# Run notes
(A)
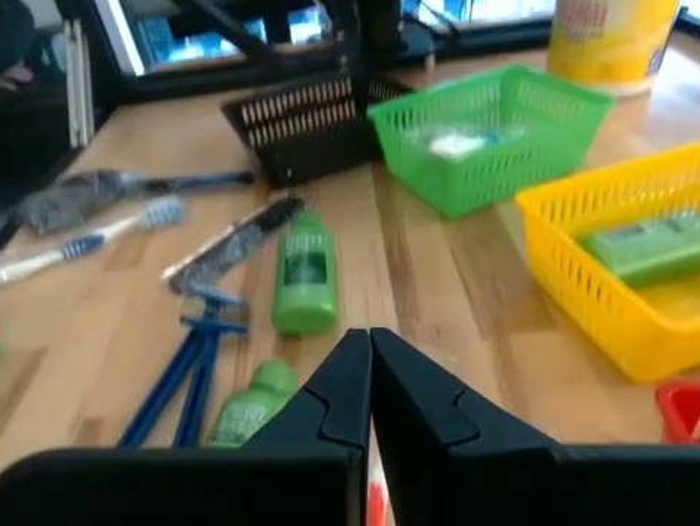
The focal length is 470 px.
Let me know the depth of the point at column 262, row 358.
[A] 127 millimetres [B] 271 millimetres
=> B
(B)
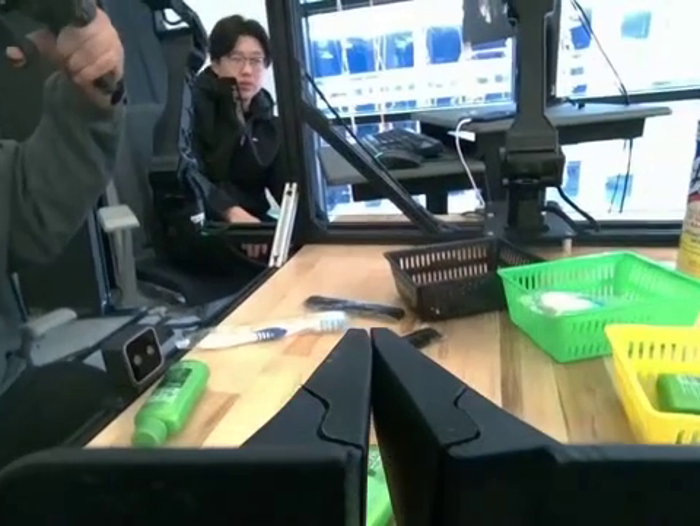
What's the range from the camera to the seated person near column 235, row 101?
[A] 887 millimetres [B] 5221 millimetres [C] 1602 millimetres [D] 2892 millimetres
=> C
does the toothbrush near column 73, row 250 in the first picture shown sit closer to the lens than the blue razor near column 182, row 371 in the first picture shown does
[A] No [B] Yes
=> A
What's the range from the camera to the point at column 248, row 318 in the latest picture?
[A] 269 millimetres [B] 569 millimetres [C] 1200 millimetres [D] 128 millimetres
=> B
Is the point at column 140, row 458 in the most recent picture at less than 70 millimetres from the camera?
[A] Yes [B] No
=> A
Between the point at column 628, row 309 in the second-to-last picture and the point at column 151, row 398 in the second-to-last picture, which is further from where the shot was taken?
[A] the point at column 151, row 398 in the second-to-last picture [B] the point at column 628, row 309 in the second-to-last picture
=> A
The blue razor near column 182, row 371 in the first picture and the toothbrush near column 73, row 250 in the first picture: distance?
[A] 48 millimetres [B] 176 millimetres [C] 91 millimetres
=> B
